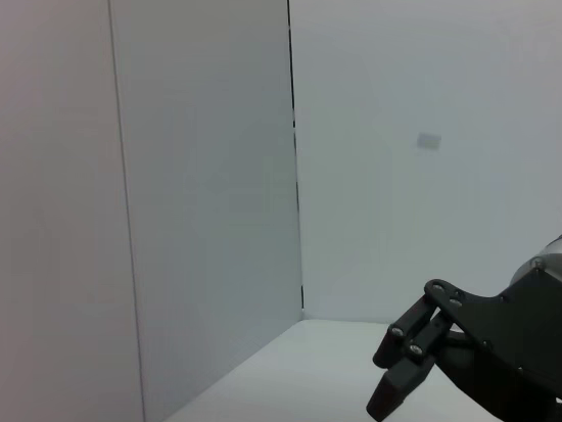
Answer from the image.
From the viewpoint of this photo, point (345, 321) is 36.9 in away.
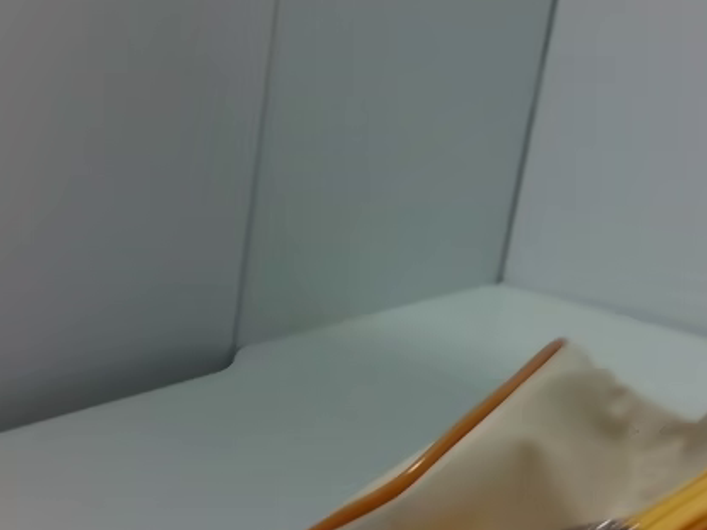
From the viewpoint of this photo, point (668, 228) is 36.5 in away.
